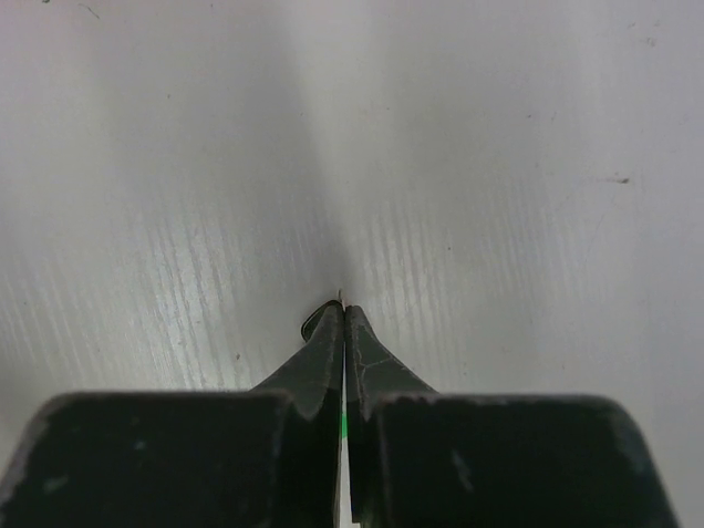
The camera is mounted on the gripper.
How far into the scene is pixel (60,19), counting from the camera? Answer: Its depth is about 14.2cm.
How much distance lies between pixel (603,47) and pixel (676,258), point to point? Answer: The distance is about 8.5cm.
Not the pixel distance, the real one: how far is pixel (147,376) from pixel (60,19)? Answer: My estimate is 12.6cm.
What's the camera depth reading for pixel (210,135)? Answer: 15.0cm from the camera.
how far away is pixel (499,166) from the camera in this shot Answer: Its depth is about 15.9cm.
